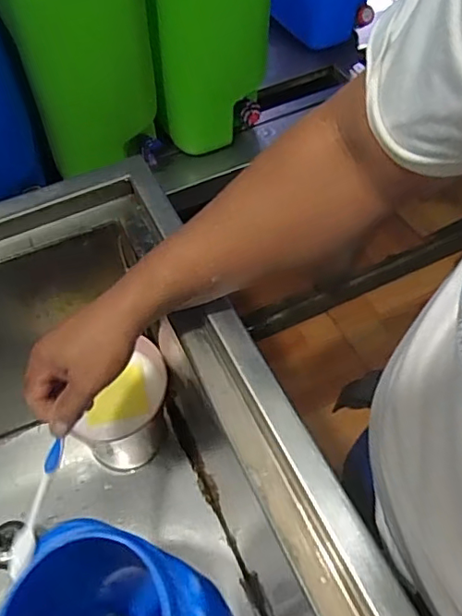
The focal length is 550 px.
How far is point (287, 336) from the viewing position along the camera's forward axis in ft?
5.13

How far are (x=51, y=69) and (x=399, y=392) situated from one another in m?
0.63

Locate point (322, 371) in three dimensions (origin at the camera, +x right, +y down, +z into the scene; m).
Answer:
(0.238, 0.164, 1.490)

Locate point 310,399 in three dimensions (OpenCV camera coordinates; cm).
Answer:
(20.2, 23.0, 144.7)

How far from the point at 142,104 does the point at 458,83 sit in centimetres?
68.8

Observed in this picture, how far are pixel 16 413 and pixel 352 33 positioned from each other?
1.01 meters

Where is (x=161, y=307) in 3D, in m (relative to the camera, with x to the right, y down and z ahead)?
(-0.055, -0.001, 0.432)

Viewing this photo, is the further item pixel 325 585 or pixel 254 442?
pixel 254 442

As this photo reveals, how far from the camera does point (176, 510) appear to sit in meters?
0.81

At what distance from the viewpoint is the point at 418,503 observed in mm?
353

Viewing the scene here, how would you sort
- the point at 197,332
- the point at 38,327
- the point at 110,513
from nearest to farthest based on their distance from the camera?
the point at 197,332 → the point at 38,327 → the point at 110,513

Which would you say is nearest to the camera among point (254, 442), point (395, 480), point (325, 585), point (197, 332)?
point (395, 480)

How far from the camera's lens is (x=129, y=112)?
0.85m

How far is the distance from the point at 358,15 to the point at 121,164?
809 mm

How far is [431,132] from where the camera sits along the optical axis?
301 millimetres

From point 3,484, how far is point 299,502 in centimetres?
57.1

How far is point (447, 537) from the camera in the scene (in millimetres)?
336

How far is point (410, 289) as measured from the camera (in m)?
1.59

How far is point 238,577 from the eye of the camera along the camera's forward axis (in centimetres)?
78.0

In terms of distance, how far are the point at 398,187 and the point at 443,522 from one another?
8.44 inches

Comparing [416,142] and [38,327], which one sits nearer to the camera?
[416,142]

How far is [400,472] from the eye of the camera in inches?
14.30
